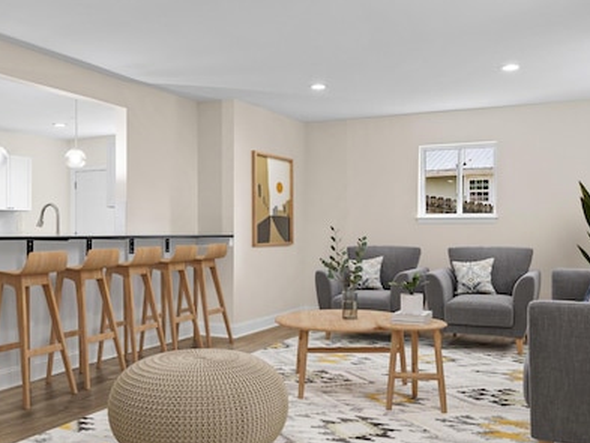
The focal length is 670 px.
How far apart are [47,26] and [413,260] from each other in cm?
428

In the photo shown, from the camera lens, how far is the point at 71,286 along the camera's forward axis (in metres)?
5.00

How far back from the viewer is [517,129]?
7.29 m

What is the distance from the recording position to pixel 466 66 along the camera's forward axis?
5.59 m

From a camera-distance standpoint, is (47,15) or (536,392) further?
(47,15)

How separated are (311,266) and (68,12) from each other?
4.80m

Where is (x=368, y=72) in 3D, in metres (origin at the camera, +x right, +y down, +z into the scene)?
(0.63, -1.27, 5.79)

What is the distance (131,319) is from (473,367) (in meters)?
2.63

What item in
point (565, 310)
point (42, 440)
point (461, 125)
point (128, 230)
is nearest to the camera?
point (565, 310)

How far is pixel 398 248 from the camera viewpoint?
7.14 meters

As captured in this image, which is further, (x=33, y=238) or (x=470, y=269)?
(x=470, y=269)

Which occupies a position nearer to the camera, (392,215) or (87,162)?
(392,215)

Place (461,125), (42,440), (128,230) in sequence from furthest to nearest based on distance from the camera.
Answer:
1. (461,125)
2. (128,230)
3. (42,440)

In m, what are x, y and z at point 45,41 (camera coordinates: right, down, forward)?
(-1.76, -1.27, 4.69)

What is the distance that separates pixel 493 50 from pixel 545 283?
2985 mm

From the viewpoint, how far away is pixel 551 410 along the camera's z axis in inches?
107

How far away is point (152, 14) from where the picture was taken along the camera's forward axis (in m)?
4.19

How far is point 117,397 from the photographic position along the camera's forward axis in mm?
2907

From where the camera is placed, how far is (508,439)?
3344mm

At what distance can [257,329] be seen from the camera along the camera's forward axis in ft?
23.2

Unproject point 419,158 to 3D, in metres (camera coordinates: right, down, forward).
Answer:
(1.43, -0.72, 7.73)

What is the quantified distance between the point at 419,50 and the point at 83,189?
622 centimetres

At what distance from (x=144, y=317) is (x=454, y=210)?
387cm
